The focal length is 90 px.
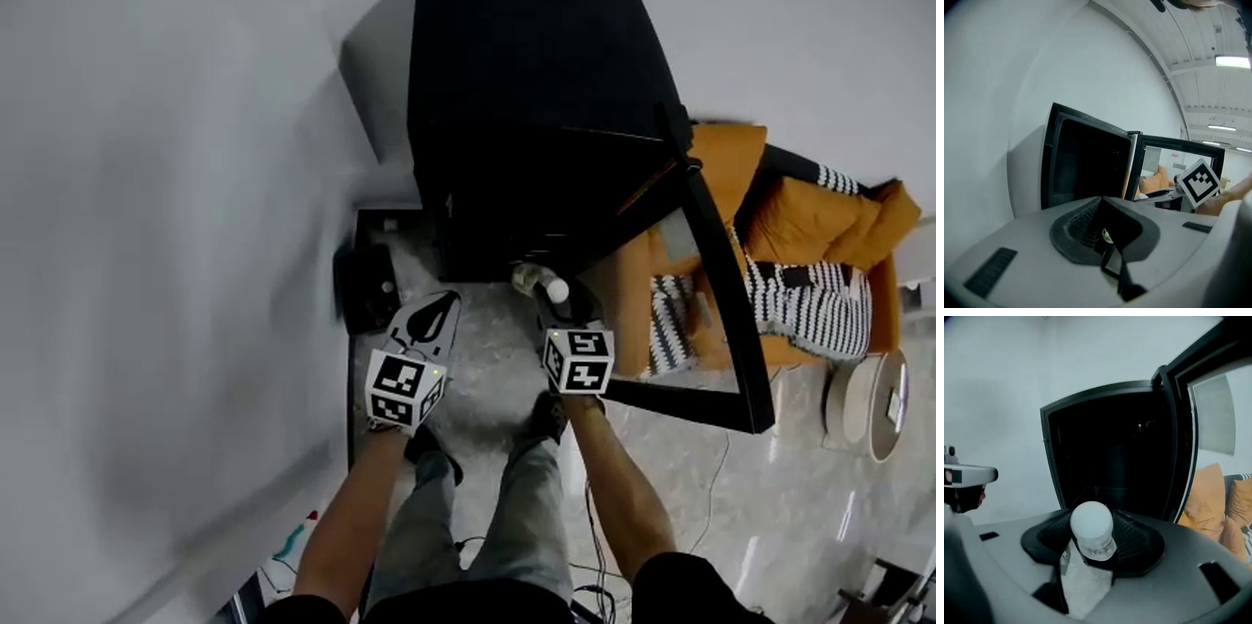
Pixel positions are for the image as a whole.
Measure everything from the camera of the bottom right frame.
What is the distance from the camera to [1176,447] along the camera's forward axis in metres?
0.14

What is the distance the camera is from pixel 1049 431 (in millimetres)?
249

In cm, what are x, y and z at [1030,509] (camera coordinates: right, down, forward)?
(-44.7, 26.4, 49.2)

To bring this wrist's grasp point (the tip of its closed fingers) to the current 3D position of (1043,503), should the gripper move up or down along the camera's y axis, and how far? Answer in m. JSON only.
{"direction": "down", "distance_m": 0.206}

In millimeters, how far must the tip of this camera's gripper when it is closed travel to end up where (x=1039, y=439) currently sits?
683

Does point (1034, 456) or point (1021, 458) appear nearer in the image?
point (1021, 458)

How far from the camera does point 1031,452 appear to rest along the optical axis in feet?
1.72

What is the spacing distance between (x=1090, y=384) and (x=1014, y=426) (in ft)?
1.77

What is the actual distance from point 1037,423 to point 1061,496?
0.58 m

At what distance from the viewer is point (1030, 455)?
0.52 meters

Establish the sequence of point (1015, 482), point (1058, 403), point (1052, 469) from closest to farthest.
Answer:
point (1058, 403) < point (1052, 469) < point (1015, 482)

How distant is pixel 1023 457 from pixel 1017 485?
177 mm

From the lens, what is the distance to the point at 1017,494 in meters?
0.42

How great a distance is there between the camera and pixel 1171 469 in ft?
0.50

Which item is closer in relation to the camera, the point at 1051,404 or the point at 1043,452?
the point at 1051,404

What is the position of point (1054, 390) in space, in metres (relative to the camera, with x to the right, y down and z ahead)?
(-0.306, -0.567, 0.472)

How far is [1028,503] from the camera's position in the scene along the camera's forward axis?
1.578ft

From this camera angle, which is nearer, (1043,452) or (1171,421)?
(1171,421)

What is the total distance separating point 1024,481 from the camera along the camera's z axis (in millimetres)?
474

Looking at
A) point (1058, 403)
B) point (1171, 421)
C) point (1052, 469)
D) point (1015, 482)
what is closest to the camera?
point (1171, 421)

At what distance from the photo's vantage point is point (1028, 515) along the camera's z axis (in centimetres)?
46.9

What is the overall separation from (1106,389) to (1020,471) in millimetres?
606

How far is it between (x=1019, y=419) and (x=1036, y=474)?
0.39 metres

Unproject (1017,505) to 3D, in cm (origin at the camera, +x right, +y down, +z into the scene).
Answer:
(-47.5, 21.9, 41.1)

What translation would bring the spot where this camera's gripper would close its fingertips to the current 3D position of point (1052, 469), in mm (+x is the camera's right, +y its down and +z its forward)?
(-144, -51, 182)

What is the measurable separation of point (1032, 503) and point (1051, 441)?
19.85 inches

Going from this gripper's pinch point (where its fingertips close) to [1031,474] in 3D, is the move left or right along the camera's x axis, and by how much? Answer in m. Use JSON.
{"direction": "left", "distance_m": 0.436}
